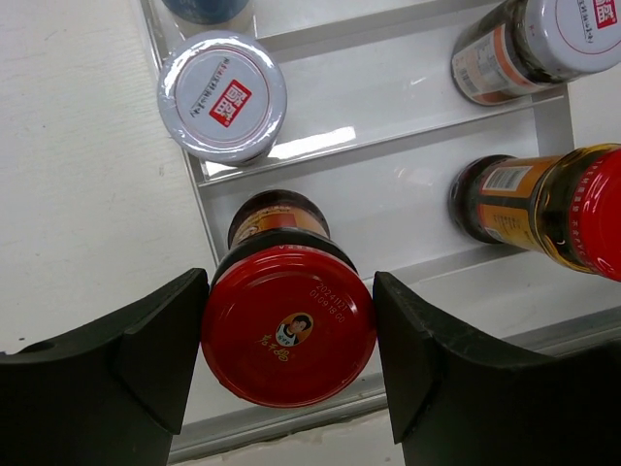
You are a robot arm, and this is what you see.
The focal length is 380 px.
1. Find the white stepped tray. Give the pixel, then the depth in centimetres.
(388, 107), 29 centimeters
2. What distance separates the red-lidded dark jar at (289, 325) from the camera? In centimetres, please.
13 centimeters
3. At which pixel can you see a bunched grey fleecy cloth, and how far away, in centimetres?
can't see any bunched grey fleecy cloth
4. Distance of the point at (454, 323) from the lens? In centimetres, please.
9 centimeters
